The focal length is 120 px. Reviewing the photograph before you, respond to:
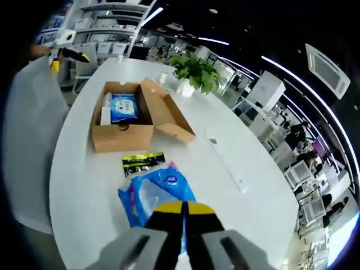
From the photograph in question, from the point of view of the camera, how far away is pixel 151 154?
324 mm

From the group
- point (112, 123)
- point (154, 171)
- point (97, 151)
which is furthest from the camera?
point (112, 123)

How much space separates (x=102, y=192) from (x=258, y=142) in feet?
3.276

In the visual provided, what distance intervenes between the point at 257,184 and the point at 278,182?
0.305 m

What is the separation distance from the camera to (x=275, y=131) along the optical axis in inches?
104.05

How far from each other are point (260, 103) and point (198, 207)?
5.870 metres

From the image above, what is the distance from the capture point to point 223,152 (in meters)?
0.493

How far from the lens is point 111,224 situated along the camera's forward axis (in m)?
0.161

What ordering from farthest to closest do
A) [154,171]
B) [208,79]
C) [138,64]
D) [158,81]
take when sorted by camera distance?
[138,64] → [158,81] → [208,79] → [154,171]

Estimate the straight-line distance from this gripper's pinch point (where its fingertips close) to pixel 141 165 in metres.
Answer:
0.204

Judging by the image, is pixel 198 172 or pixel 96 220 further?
pixel 198 172

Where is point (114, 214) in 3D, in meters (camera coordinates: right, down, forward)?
(-0.144, 0.142, 0.179)

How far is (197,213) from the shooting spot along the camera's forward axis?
8.5 centimetres

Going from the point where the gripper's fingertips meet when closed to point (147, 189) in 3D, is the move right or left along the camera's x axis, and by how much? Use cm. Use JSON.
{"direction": "left", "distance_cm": 5.4}

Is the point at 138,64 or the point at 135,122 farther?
the point at 138,64

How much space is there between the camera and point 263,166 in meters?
0.591

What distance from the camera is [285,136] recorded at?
6.741ft

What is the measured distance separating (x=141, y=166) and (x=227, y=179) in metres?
0.292

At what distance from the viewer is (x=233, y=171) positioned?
1.434 ft

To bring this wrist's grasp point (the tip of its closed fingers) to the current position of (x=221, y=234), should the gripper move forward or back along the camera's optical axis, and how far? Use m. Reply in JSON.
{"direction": "back", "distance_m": 0.074}

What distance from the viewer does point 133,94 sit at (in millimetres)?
451

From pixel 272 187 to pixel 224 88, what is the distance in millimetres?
6150

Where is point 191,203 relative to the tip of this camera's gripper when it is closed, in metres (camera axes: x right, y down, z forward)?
(-0.005, -0.001, -0.026)

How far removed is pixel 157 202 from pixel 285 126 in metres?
6.476

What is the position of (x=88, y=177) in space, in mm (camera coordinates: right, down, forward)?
(-221, 75, 200)

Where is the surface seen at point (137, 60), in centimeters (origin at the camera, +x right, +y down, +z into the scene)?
(-62.5, -109.3, 116.3)
